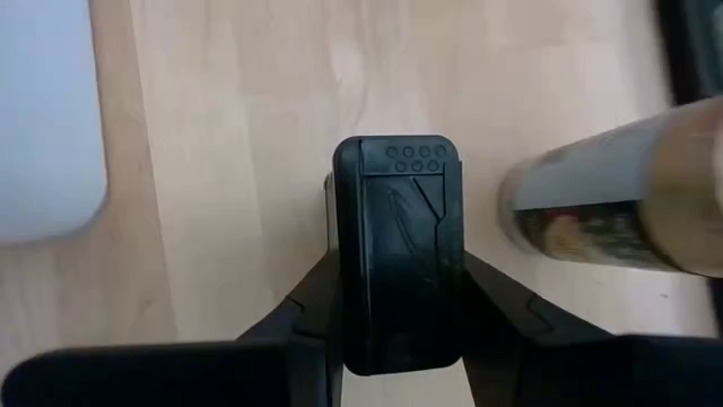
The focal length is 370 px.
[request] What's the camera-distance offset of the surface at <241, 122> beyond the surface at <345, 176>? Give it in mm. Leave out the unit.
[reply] 98
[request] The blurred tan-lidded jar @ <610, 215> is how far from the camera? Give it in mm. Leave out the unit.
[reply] 127
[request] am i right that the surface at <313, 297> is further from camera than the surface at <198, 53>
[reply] no
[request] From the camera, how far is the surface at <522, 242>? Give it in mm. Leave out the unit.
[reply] 192
